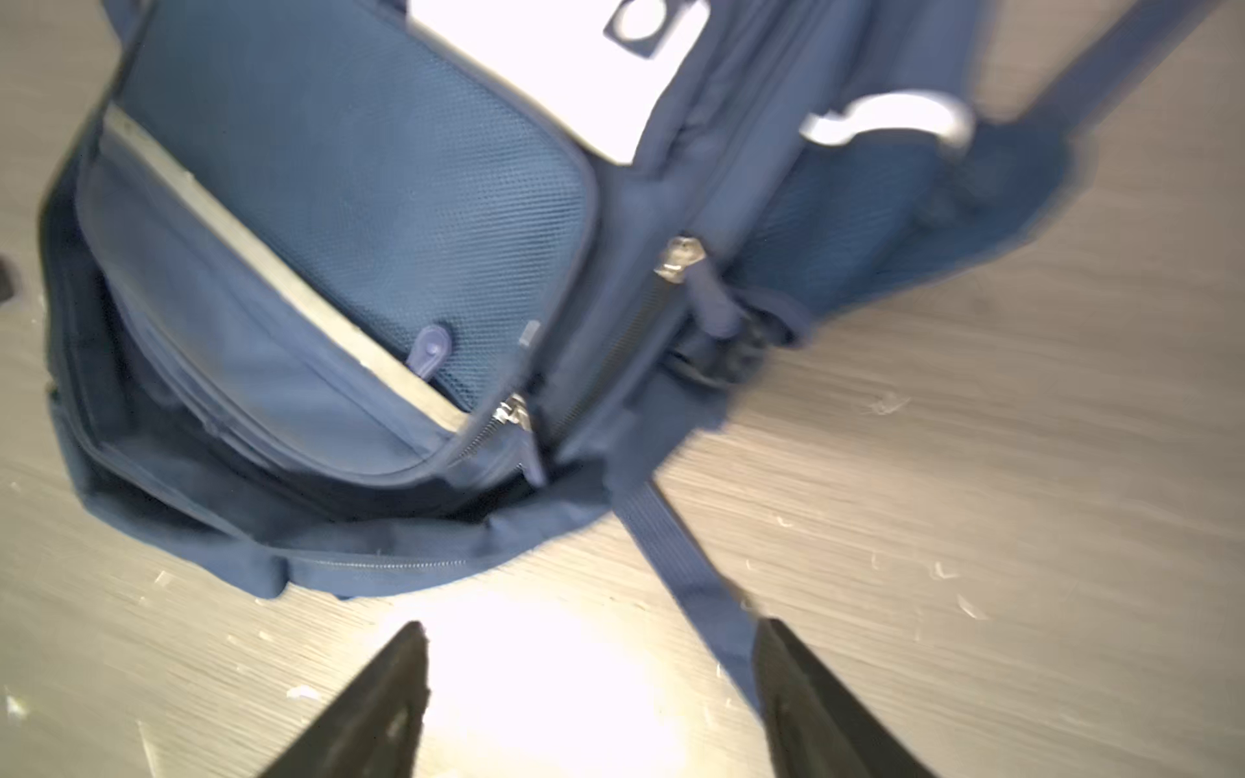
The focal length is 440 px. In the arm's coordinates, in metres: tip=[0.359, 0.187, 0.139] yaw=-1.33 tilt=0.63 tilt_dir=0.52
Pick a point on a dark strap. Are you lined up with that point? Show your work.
Dark strap: at (681, 574)
Spot straight below the gripper: (658, 539)
Offset right in the image ≈ 0.012 m
Offset up in the image ≈ -0.015 m
Image right, in the arm's axes = (cos(yaw), sin(yaw)) = (cos(-1.33), sin(-1.33)) = (0.238, -0.971)
Image up, in the arm's axes = (-sin(yaw), cos(yaw)) = (0.971, 0.238)
Move = offset right * image right + offset up * image up = 0.012 * (0.238, -0.971) + (-0.015) * (0.971, 0.238) = (-0.012, -0.015) m
New position = tip + move = (0.359, 0.187) + (-0.012, -0.015) = (0.347, 0.172) m
Length of the move = sqrt((-0.012)^2 + (-0.015)^2) = 0.019 m
Lined up (within 0.02 m)? 0.019 < 0.02, so yes
